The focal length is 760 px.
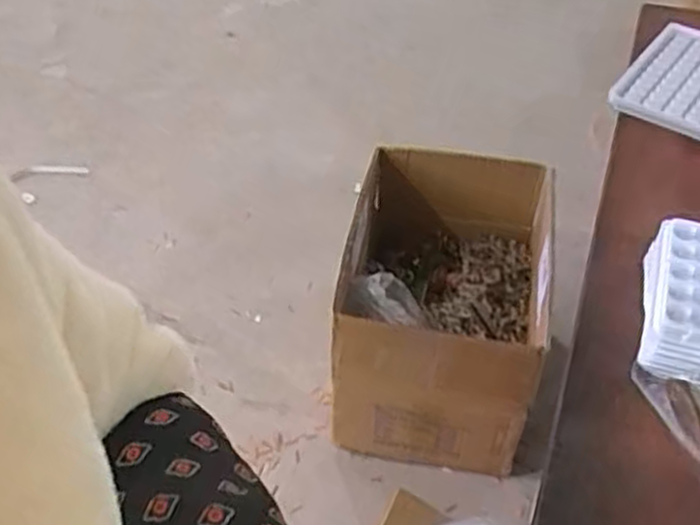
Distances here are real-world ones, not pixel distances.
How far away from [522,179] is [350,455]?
515 millimetres

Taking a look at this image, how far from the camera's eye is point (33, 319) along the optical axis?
0.23 metres

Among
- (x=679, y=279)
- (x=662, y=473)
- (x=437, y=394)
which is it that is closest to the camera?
(x=662, y=473)

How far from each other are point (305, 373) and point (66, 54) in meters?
1.26

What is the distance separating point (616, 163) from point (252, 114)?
1.29 metres

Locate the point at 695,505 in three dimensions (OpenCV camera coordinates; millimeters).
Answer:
(168, 118, 375)

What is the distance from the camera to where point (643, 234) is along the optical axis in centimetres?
51.2

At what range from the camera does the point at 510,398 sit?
3.279ft

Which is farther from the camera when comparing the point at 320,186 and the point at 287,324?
the point at 320,186

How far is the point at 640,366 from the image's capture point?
1.399 ft

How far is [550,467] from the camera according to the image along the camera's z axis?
396 mm

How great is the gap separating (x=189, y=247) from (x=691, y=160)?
1122 mm

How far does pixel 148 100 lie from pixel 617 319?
1.60m

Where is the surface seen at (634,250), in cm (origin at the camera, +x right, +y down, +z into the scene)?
(18.5, -0.8, 50.1)

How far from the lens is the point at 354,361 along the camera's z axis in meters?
1.03

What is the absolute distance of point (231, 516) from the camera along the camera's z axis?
0.30 meters

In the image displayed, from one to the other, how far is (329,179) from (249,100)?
0.31 m

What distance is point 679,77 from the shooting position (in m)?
0.62

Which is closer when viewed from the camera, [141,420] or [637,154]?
[141,420]

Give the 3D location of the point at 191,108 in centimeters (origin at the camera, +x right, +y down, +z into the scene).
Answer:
(-37.4, -36.3, 179.8)

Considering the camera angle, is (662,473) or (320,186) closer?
(662,473)

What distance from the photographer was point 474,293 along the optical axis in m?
1.19

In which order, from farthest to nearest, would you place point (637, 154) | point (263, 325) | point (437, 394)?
point (263, 325), point (437, 394), point (637, 154)
